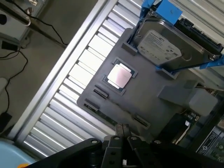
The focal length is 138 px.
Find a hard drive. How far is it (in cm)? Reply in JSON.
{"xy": [159, 44], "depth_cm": 20.6}
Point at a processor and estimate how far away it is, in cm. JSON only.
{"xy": [119, 75], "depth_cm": 29.3}
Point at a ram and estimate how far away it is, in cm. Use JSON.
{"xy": [103, 114], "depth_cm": 30.2}
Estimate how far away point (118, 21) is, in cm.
31.2
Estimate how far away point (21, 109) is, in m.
1.181
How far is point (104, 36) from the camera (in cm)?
31.3
